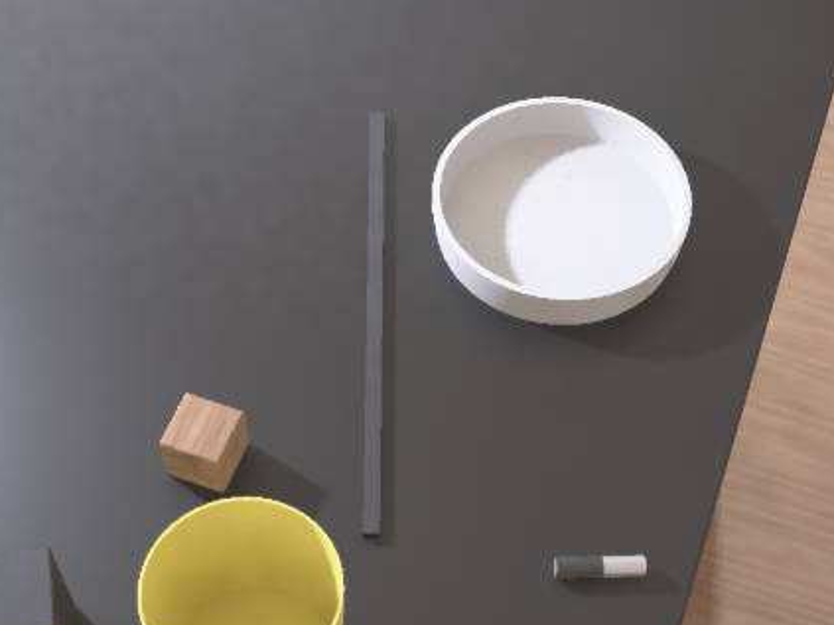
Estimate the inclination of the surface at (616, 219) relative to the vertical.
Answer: 90 deg
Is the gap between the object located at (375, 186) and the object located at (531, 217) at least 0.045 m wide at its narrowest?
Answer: no
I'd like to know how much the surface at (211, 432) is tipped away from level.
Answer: 0 deg
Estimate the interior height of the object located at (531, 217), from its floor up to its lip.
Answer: 0.024 m
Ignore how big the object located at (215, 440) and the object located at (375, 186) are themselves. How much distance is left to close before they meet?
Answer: 0.060 m
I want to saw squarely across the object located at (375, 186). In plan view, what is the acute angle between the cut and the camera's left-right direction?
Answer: 1 deg
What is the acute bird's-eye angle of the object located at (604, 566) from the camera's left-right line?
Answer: 2 deg
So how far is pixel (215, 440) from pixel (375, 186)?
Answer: 0.202 m
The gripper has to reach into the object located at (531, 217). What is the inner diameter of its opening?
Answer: 0.136 m
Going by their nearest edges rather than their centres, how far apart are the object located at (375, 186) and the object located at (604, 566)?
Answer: 0.087 m
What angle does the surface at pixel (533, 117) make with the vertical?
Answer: 5 deg
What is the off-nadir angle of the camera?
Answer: 35 deg
